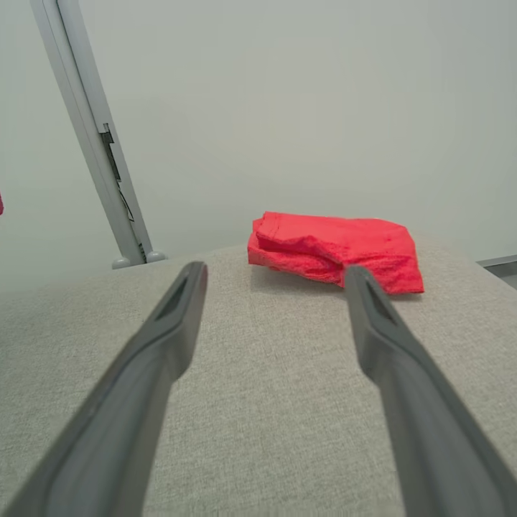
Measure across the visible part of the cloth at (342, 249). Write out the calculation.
Physical span ≈ 15.2 cm
Edge pixels: (250, 235), (417, 261)
Span in the image = √((417 - 250)² + (261 - 235)²) = 169 px
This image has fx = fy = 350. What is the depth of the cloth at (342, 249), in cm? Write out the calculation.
Distance from the camera = focal length · physical span / span in the image = 350 · 15.2 / 169 = 31.5 cm
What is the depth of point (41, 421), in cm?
22.9
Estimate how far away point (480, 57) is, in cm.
63.8
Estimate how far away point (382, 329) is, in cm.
8.1
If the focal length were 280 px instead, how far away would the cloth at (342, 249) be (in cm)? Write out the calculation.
Distance from the camera = focal length · physical span / span in the image = 280 · 15.2 / 169 = 25.2 cm
